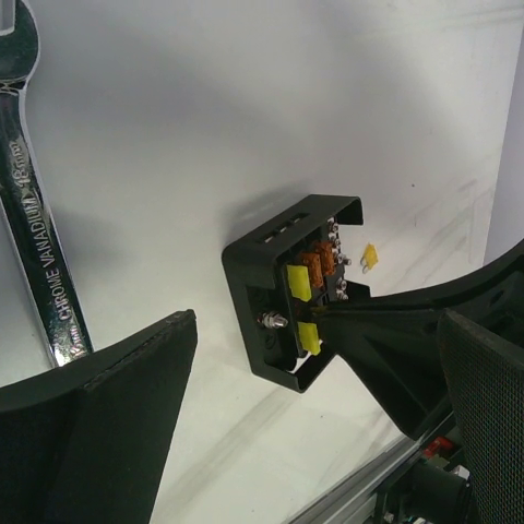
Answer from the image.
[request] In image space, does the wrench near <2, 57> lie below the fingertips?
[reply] No.
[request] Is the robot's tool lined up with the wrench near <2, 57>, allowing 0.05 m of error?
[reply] no
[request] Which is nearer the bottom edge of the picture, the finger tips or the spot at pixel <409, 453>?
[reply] The spot at pixel <409, 453> is nearer the bottom of the picture than the finger tips.
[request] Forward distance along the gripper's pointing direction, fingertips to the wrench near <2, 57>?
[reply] Something like 0.042 m.
